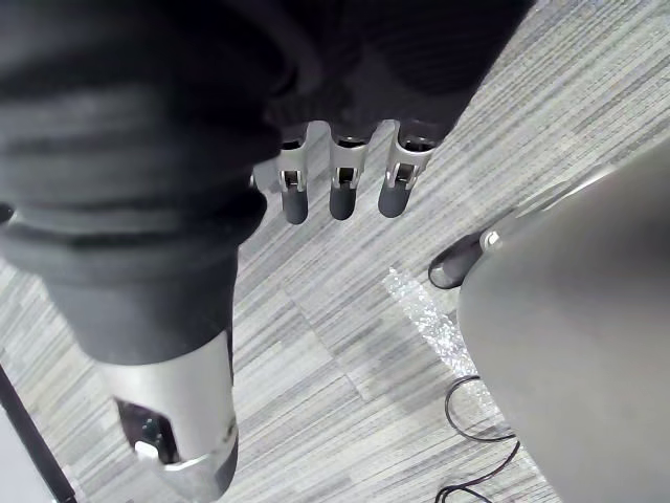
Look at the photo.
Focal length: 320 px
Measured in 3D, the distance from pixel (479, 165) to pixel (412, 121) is 51.7 cm.
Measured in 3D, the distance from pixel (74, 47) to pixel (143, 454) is 7.3 cm.
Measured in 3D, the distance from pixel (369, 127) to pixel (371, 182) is 52.2 cm.
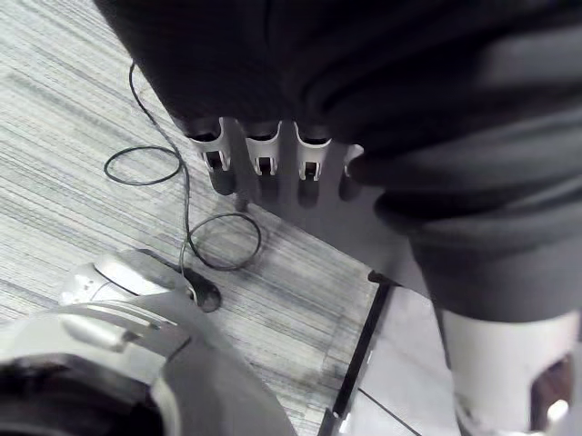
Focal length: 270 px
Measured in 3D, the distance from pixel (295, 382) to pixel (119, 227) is 50.2 cm.
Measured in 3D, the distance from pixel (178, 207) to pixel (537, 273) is 60.2 cm.
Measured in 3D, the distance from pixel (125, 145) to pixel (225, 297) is 36.2 cm.
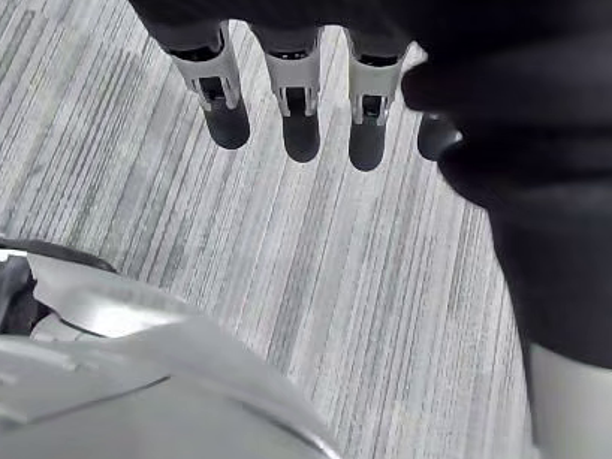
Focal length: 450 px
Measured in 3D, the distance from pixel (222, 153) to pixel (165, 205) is 9.9 cm.
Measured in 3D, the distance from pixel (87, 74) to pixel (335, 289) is 42.3 cm.
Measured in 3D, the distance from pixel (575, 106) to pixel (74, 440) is 19.0 cm.
